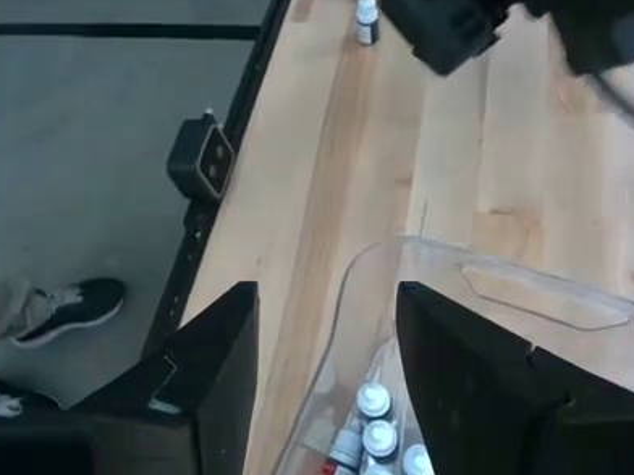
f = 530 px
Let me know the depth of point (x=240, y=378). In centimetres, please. I'd say 8.0 cm.
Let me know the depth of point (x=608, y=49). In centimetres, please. I'd say 27.0 cm.
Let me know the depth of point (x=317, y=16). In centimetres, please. I'd say 48.2 cm.
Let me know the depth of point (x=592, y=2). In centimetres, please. I'd say 19.4 cm.
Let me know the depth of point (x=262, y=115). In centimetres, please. I'd say 43.6 cm.
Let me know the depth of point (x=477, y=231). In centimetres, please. I'd say 36.2 cm.
